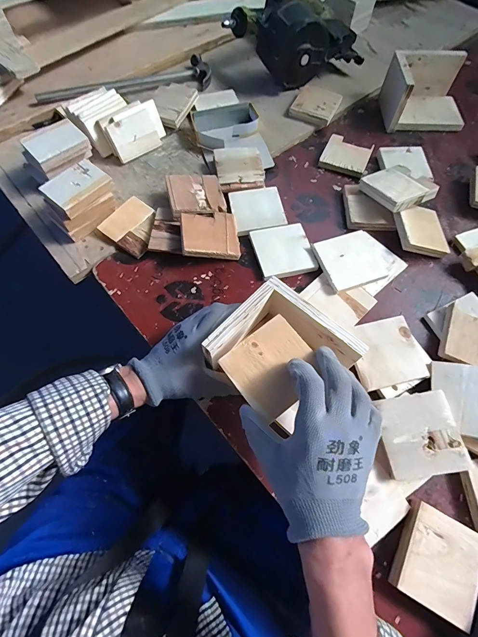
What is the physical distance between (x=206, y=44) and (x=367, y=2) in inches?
15.86

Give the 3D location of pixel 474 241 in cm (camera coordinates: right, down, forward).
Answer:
(38.5, -12.6, 51.6)

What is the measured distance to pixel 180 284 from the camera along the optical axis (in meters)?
0.49

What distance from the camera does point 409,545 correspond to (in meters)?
0.34

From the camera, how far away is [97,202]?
50.4 cm

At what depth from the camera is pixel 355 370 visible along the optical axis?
42.2cm

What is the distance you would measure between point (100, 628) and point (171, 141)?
733 mm

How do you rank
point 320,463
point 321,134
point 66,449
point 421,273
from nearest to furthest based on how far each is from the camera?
point 320,463, point 66,449, point 421,273, point 321,134

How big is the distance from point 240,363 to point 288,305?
109 millimetres

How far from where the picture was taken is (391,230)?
52.8 centimetres

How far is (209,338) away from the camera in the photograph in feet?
1.18

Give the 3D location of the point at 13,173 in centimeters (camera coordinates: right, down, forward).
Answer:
(-41.1, -26.4, 57.7)

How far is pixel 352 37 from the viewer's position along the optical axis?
2.261 feet

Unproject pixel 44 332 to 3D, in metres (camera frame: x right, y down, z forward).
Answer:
(-0.655, 0.048, 1.066)

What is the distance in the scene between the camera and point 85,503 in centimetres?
44.4

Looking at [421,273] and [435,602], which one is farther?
[421,273]

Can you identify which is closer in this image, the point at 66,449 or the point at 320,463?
the point at 320,463

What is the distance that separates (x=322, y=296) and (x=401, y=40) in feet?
2.65

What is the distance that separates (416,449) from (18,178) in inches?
29.84

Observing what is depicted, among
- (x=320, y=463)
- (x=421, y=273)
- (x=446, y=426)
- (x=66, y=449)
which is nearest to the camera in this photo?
(x=320, y=463)

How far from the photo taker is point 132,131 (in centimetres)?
58.1

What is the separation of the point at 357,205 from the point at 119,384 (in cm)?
47.0

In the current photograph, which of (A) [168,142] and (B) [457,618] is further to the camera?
(A) [168,142]
